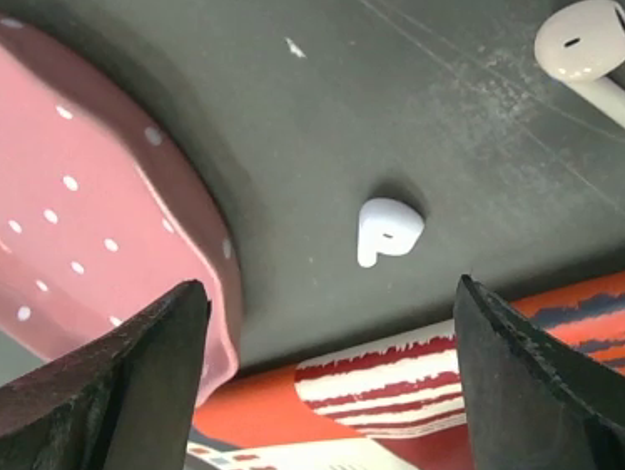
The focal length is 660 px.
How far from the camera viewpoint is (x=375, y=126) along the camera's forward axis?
0.17 meters

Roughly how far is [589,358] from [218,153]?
0.14m

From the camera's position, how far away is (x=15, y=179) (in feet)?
0.86

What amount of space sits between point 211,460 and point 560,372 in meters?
0.32

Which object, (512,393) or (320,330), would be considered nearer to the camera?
(512,393)

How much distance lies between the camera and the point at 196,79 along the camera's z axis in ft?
0.63

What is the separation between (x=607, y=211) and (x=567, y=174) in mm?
14

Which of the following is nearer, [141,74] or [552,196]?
[552,196]

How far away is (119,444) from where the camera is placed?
91 mm

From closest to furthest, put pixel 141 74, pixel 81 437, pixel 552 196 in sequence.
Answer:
pixel 81 437
pixel 552 196
pixel 141 74

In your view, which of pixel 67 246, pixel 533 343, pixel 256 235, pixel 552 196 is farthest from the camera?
pixel 67 246

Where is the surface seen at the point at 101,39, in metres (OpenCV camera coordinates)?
(-0.064, -0.060, 0.200)

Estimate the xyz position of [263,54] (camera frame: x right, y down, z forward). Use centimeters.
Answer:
(-1.3, -4.8, 17.4)

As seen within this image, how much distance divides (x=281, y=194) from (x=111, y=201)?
0.07m

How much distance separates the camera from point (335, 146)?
0.18 metres

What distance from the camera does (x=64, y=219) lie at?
26.4 cm

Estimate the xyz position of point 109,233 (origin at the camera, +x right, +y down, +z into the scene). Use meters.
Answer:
(-0.077, -0.001, 0.254)

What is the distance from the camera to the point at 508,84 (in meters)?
0.15

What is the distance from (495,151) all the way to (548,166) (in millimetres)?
13

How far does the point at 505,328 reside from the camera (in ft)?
0.36

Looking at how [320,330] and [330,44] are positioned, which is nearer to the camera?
[330,44]

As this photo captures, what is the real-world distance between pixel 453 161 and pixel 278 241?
7.8cm

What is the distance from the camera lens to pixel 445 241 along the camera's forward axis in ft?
0.62
